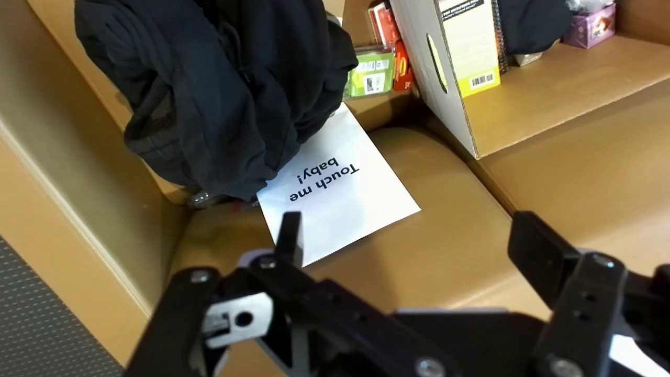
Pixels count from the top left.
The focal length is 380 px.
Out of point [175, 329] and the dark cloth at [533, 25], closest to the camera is point [175, 329].
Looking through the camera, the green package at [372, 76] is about 73 cm away.
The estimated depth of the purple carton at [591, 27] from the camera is 70 cm.
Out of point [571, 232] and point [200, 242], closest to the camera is point [571, 232].
